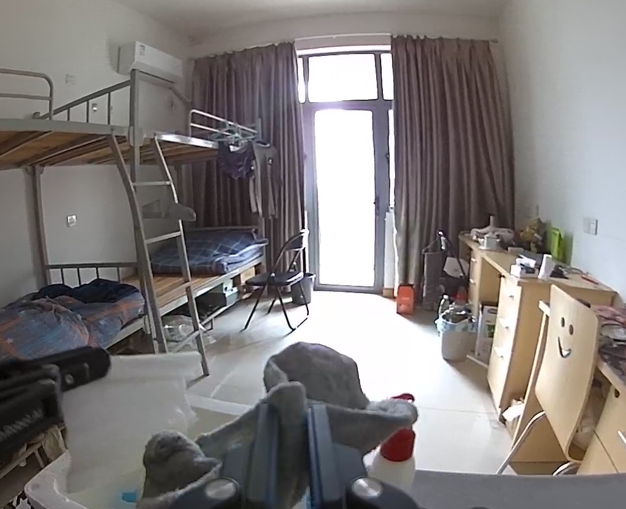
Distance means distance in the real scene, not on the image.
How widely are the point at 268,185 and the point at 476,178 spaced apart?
1799 mm

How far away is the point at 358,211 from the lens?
340.4 cm

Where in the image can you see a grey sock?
(321,394)

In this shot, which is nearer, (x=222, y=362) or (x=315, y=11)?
(x=222, y=362)

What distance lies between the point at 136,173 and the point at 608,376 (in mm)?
1919

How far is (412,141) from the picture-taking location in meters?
3.03

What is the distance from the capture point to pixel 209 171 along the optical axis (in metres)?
3.44

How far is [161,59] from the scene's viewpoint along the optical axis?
9.026 feet

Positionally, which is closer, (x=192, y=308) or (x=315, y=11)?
(x=192, y=308)

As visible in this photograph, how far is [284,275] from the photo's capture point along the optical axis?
2833 mm

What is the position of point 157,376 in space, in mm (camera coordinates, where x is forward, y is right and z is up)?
(191, -89, -67)

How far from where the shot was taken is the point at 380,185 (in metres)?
3.30

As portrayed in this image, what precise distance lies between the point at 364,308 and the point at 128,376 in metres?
2.95

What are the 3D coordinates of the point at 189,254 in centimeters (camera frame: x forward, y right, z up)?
(286.0, -98.2, 1.9)

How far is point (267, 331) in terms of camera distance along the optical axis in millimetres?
2567

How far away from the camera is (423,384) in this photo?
72.81 inches

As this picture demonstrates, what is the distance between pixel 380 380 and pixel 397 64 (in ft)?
8.64

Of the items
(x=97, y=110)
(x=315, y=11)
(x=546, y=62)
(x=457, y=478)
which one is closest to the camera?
(x=457, y=478)
